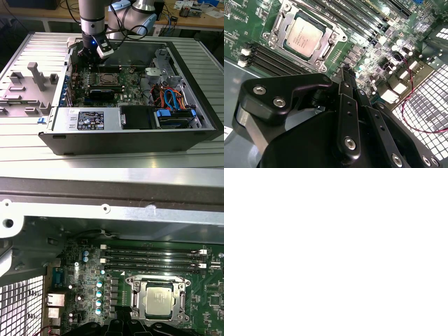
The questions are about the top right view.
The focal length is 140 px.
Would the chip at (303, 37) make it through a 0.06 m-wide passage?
yes
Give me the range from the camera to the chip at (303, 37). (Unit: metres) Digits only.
0.186
